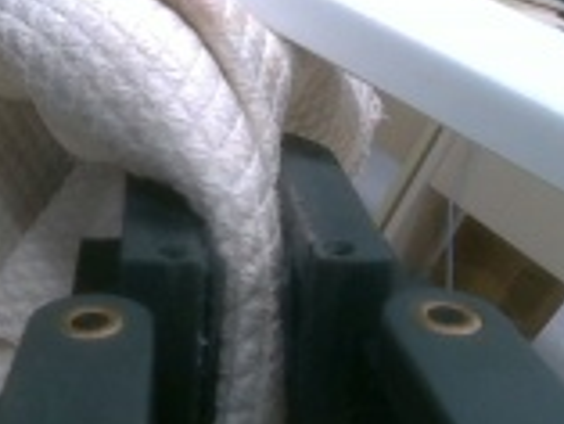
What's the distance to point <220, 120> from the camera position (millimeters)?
82 millimeters
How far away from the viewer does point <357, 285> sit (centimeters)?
7.6 centimeters
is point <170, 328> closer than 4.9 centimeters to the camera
nope
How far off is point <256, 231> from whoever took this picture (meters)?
0.082 meters
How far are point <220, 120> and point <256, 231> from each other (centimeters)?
1.2 centimeters
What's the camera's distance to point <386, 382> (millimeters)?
70 millimeters
